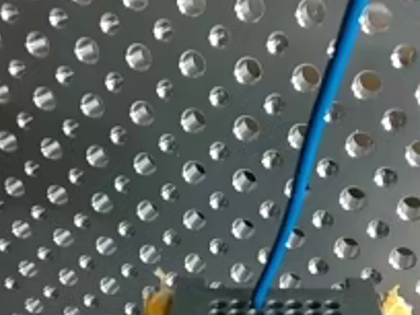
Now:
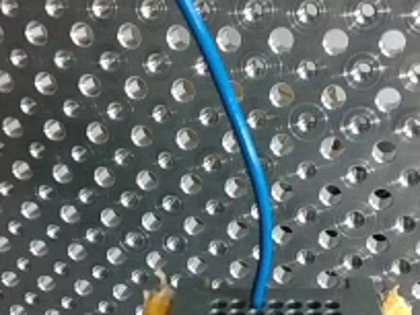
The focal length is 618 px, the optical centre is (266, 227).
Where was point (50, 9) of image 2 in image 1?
out of view
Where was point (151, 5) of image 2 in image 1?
out of view
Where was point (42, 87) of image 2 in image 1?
out of view
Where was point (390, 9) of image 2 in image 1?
out of view
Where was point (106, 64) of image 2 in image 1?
out of view
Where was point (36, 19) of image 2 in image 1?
out of view
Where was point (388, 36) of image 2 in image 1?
out of view
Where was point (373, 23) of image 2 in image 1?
out of view
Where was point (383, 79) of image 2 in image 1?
out of view
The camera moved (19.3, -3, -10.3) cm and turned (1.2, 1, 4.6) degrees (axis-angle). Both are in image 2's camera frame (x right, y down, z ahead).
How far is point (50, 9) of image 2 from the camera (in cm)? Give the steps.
In image 1: out of view, so can't triangulate
Depth by eye: about 24.4 cm
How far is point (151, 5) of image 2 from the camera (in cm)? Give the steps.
In image 1: out of view, so can't triangulate
Depth by eye: about 23.4 cm
